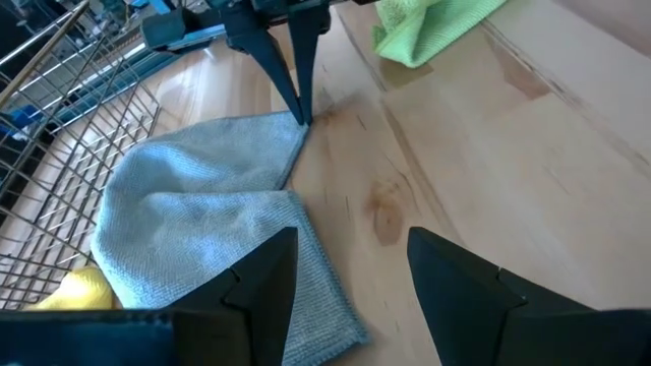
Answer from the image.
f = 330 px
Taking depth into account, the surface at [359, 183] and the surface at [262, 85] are 18 cm apart.
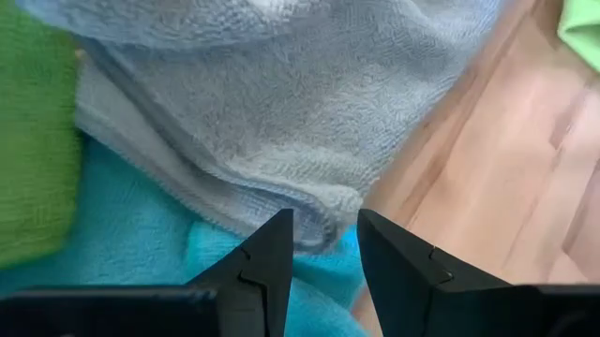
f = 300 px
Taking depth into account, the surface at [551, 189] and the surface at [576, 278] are 7 cm apart.
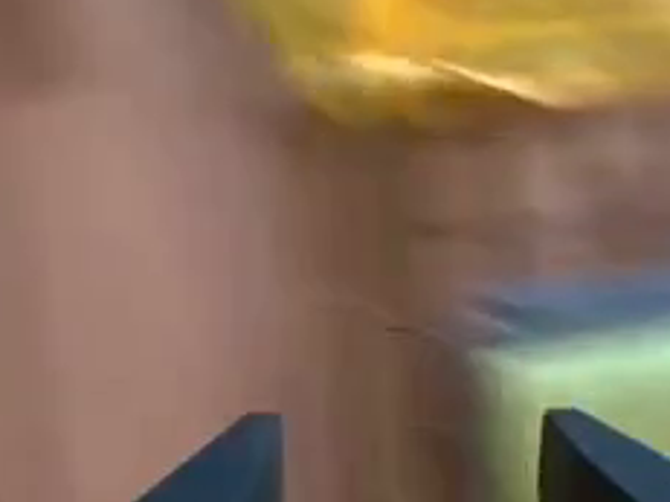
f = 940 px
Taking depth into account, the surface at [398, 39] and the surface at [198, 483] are 21 cm apart.
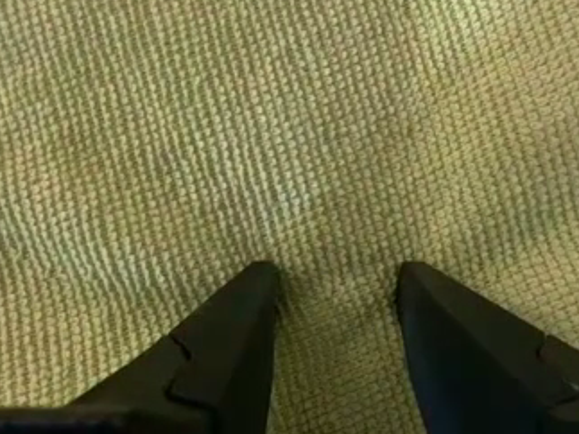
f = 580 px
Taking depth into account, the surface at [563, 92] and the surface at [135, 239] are 8 cm apart.
